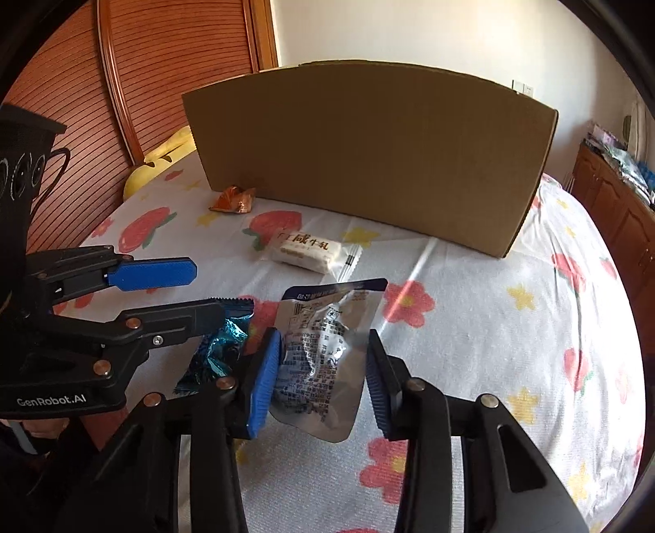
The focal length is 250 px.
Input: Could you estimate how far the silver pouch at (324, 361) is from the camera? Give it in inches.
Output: 3.7 inches
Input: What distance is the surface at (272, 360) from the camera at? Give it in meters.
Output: 0.090 meters
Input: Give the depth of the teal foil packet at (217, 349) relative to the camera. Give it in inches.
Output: 4.4 inches
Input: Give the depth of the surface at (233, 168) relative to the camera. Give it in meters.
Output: 0.204 meters
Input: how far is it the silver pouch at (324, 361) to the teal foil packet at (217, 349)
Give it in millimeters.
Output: 56 millimeters
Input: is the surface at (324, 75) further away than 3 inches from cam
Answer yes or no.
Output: Yes
